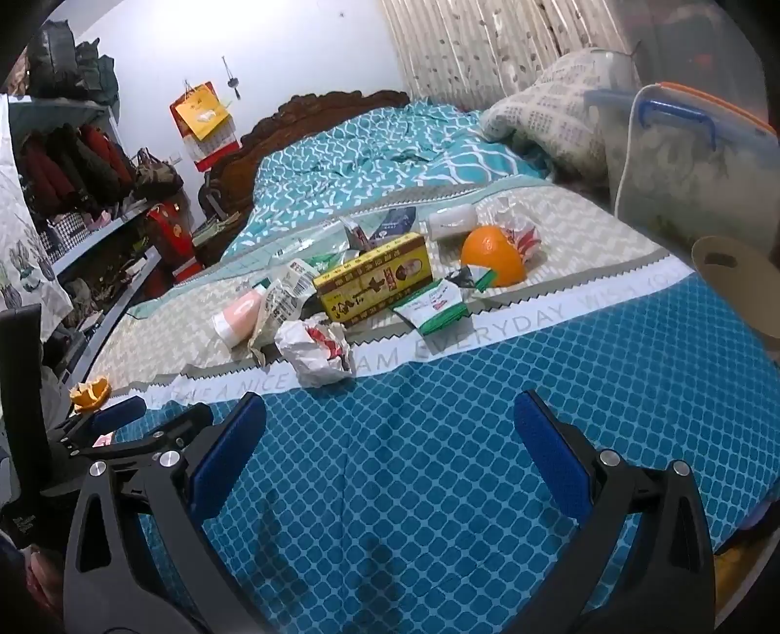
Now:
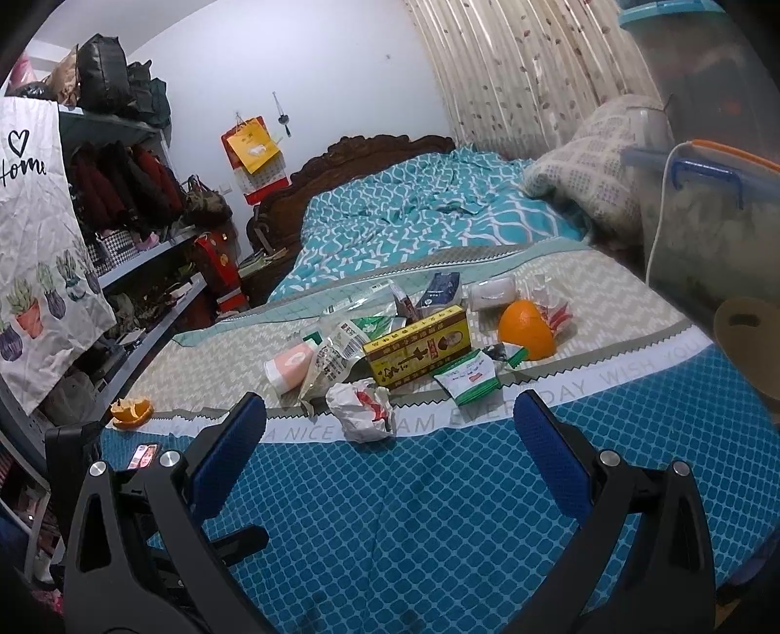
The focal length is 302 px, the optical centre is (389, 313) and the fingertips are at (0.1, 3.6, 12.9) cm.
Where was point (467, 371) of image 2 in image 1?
[430, 300]
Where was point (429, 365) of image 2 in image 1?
[388, 297]
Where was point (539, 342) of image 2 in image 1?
[507, 266]
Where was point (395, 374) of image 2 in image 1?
[351, 309]
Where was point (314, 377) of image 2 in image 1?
[263, 321]
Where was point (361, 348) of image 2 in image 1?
[311, 283]
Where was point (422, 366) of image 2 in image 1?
[380, 299]
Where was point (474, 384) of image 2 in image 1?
[439, 311]
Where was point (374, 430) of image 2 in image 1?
[329, 370]
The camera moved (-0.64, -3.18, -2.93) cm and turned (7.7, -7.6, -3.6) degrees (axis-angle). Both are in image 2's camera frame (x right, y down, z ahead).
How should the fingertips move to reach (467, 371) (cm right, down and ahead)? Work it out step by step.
Same point in image 1: (430, 300)
Lens distortion: too large to triangulate
Estimated depth: about 30.7 cm
Right of the camera: about 8.3 cm
Down from the camera: about 6.1 cm
From the fingertips = (right, down, depth) - fingertips = (8.3, 6.1, 30.7) - (0.1, 3.6, 12.9) = (8.2, 2.5, 17.8) cm
Between the fingers? no
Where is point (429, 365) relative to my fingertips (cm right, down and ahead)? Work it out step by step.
Same point in image 1: (388, 297)
Lens distortion: small
Corrected for the turn = (388, 297) rotated by (-7.7, 7.6, 3.6) degrees = (428, 339)
Parallax in y = 339 - 365 = -26 px
Pixels from centre = 339 - 313 = 26 px
Depth = (focal length * move down - pixels from centre * move ahead) / parallax = (302 * (-3.18) - 26 * (-2.93)) / (-26) = (-960.36 - (-76.18)) / (-26) = -884.18 / (-26) = 34.0 cm
Right of the camera = (x - centre x) * depth / focal length = (429 - 389) * 34.0 / 302 = 4.5 cm
Down from the camera = (y - centre y) * depth / focal length = (365 - 313) * 34.0 / 302 = 5.9 cm
From the fingertips = (right, down, depth) - fingertips = (4.5, 5.9, 34.0) - (0.1, 3.6, 12.9) = (4.4, 2.3, 21.1) cm
Between the fingers? no
